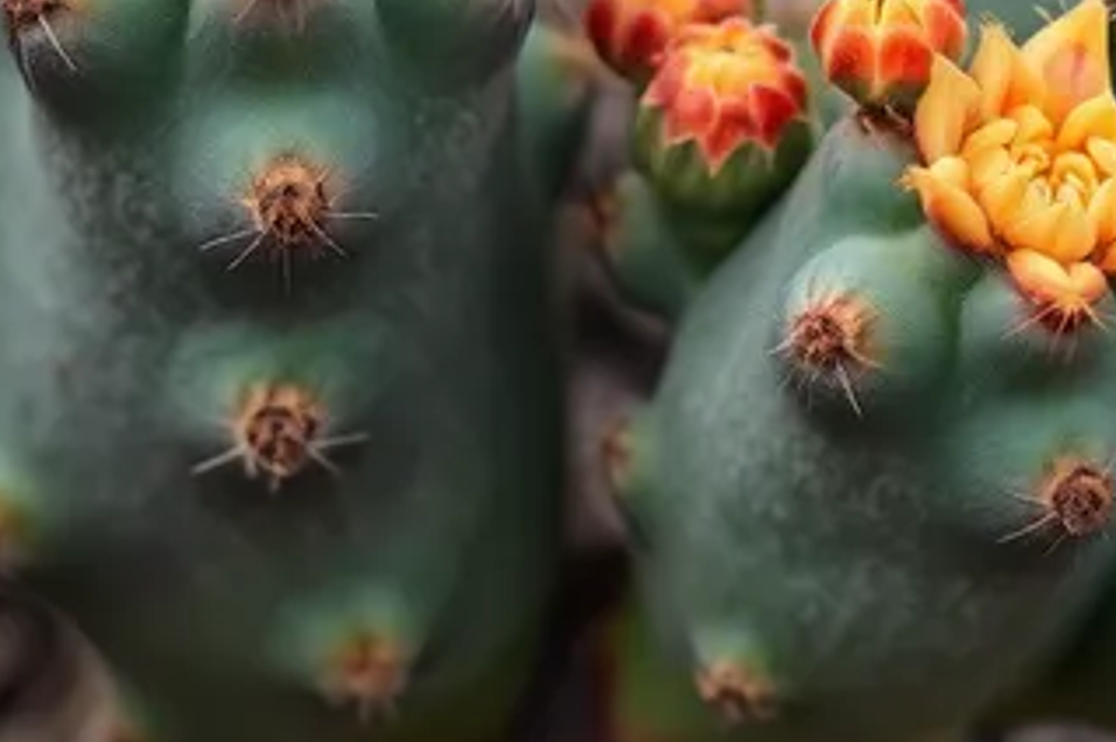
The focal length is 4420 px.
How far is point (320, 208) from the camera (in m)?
0.366
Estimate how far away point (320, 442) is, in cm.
38.4
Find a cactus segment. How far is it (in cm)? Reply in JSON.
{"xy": [159, 103], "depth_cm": 37.0}
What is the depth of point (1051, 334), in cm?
36.1
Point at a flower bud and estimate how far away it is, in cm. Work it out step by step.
Position in the image: (725, 117)
Opposite edges: (697, 208), (753, 22)
Size in pixels = √((753 − 697)² + (208 − 22)²) = 194 px
True size ≈ 1.7 cm
Distance from the camera = focal length × true size / size in pixels = 4420 × 1.7 / 194 = 38.7 cm
